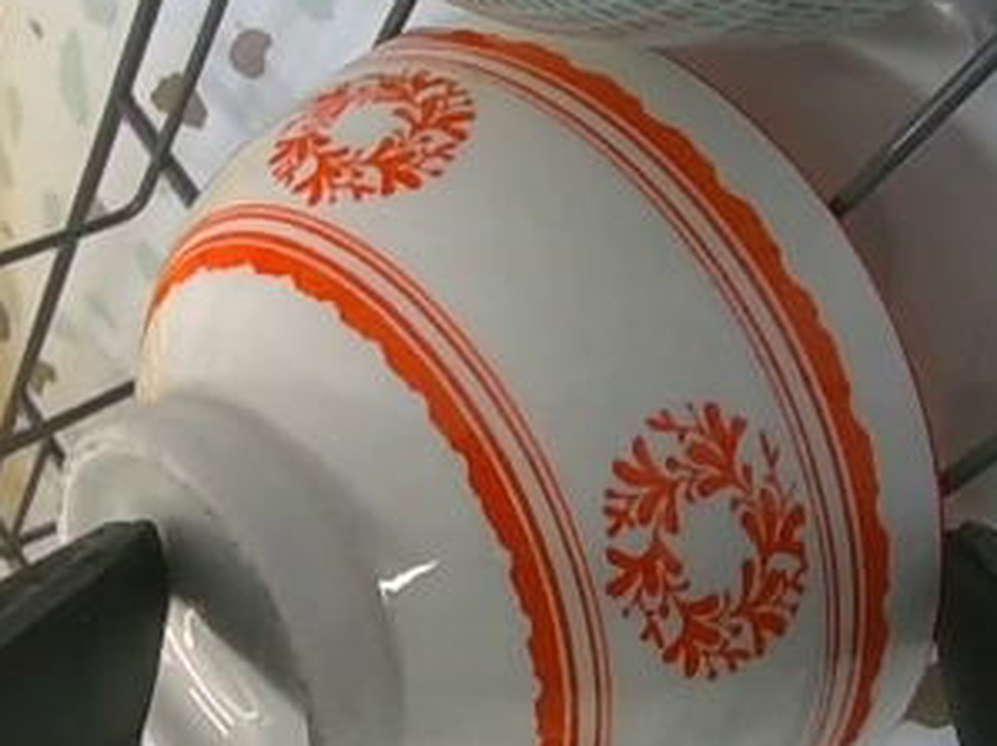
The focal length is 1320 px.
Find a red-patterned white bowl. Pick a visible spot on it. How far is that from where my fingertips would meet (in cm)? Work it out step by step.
Where the fingertips would meet: pixel (546, 533), depth ≈ 14.9 cm
Red-patterned white bowl: pixel (520, 439), depth ≈ 12.3 cm
Forward = object depth − fingertip depth = 12.3 − 14.9 = -2.6 cm
Right of the fingertips ≈ -0.2 cm
Down from the fingertips ≈ -1.2 cm
Straight-line distance = √(forward² + right² + down²) = √((-2.6)² + (-0.2)² + (-1.2)²) = 2.9 cm
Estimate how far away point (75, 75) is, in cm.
28.7
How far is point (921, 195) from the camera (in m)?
0.157
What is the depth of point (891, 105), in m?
0.155
